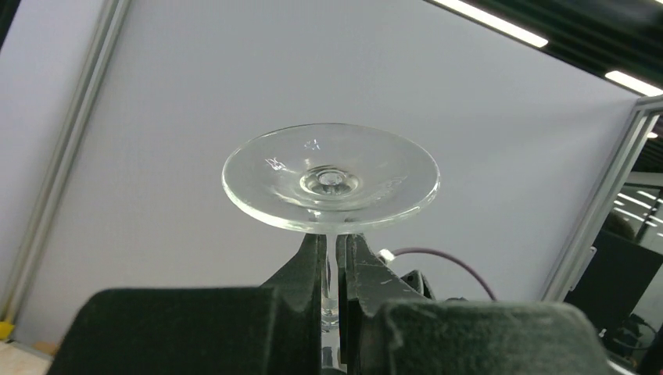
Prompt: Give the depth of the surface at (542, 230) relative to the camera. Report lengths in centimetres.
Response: 68.3 cm

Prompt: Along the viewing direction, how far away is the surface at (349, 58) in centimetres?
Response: 65.1 cm

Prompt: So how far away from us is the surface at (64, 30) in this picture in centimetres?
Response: 59.6 cm

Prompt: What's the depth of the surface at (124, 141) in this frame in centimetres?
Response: 68.3 cm

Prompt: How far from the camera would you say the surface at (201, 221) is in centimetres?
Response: 70.0 cm

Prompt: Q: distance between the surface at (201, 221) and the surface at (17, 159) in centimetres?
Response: 33.3 cm

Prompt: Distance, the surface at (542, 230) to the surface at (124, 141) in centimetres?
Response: 87.1 cm

